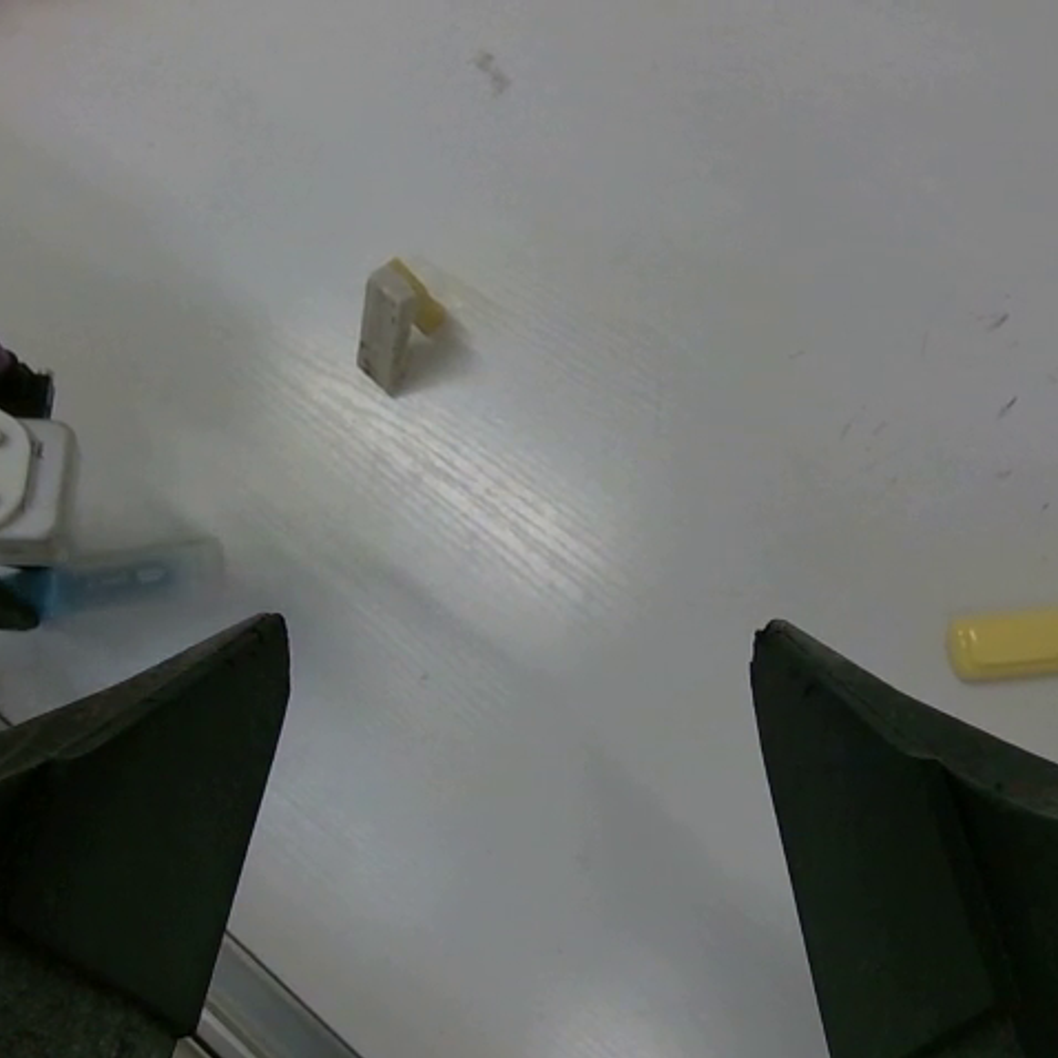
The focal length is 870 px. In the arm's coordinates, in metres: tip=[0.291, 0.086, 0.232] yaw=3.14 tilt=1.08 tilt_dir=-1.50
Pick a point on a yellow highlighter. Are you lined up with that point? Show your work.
Yellow highlighter: pixel (1025, 642)
Going straight down, the gripper lands at: (619, 678)
Gap right in the image ≈ 0.155 m
Gap up in the image ≈ 0.011 m
Image right, in the arm's axes = (cos(yaw), sin(yaw)) = (cos(3.14), sin(3.14)) = (-1.000, 0.002)
Image up, in the arm's axes = (-sin(yaw), cos(yaw)) = (-0.002, -1.000)
Move = gap right · image right + gap up · image up = 0.155 · (-1.000, 0.002) + 0.011 · (-0.002, -1.000) = (-0.155, -0.011) m
Goal = tip + move = (0.291, 0.086) + (-0.155, -0.011) = (0.136, 0.075) m
Length of the move = √((-0.155)² + (-0.011)²) = 0.155 m
Lined up (within 0.02 m)? 0.155 ≥ 0.02, so no
